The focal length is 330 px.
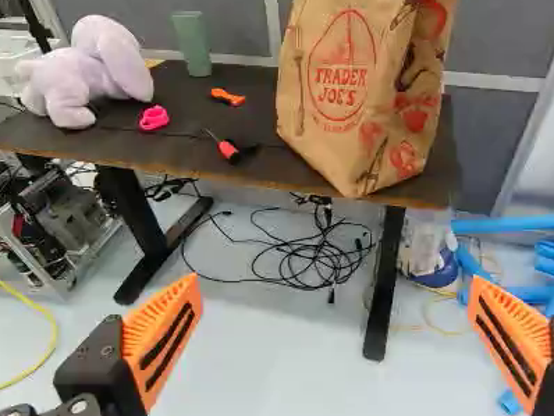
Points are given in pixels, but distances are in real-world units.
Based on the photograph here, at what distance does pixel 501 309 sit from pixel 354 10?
1.792 feet

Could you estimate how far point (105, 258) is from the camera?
57.50 inches

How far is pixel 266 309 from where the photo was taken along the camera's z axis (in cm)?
117.0

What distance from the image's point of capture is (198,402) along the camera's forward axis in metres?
0.970

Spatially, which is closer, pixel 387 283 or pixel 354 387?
pixel 354 387

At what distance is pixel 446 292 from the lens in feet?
3.558

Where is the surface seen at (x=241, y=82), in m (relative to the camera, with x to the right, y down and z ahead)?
(-0.099, -0.378, 1.050)

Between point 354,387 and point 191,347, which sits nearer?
point 354,387

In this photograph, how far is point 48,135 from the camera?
879 mm

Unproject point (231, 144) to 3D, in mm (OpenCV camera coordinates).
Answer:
(-89, -134, 728)

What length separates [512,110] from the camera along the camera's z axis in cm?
96.9

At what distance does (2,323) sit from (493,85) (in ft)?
5.916

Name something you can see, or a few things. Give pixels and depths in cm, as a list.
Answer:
- lilac plush toy (86, 74): 90.3 cm
- green cup (192, 42): 108.1 cm
- dark table (192, 120): 86.6 cm
- brown paper bag (358, 78): 54.7 cm

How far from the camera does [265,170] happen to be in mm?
668

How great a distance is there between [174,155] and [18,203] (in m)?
0.663

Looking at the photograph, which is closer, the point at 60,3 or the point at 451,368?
the point at 451,368

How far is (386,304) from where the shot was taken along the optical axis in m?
1.047

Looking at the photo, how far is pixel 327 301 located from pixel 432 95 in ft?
2.772
